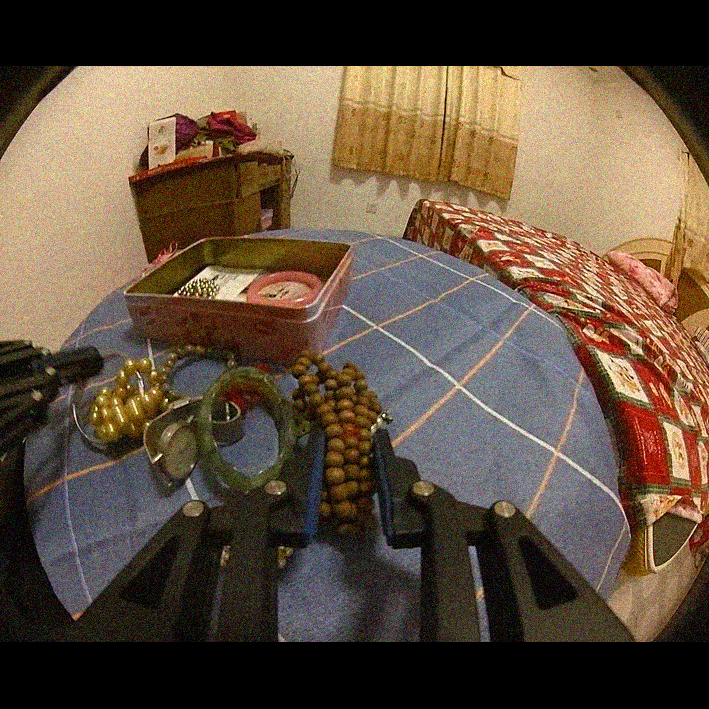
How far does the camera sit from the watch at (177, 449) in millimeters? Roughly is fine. ~116 millimetres
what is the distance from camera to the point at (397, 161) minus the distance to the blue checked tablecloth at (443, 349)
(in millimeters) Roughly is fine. ~1438 millimetres
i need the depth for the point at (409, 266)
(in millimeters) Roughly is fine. ~353 millimetres
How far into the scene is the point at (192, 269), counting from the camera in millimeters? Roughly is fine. ~292 millimetres
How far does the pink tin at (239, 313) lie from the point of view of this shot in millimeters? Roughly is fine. ~178 millimetres
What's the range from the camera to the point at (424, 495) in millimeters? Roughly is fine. ~69 millimetres
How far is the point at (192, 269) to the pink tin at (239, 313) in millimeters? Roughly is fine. ~190 millimetres
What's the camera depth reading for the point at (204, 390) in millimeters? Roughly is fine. ~175 millimetres
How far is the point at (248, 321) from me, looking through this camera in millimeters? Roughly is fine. ~180 millimetres
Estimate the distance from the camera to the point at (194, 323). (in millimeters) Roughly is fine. ~192 millimetres
